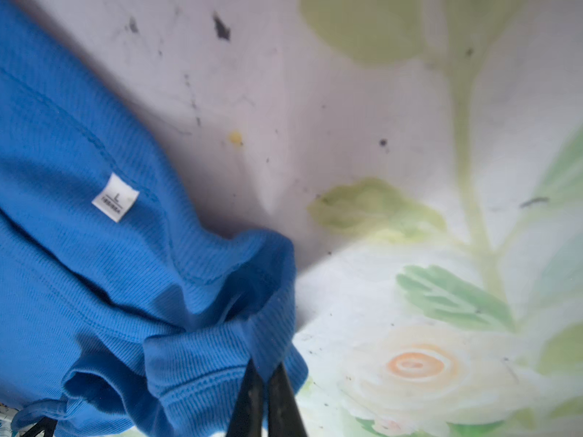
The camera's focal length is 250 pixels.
Of the surface at (388, 343) and the surface at (148, 43), which has the smaller depth?
surface at (148, 43)
Which one is more in the foreground, the surface at (523, 275) or the surface at (75, 38)?
surface at (75, 38)
Find the depth of the surface at (121, 139). [m] Number only.
0.08
What's the camera's distance to the surface at (309, 47) (m)? Number only.
0.06
I need to know: is the surface at (139, 42) over 0.04 metres from the camera? Write 1 for yes and 0 for no.
1
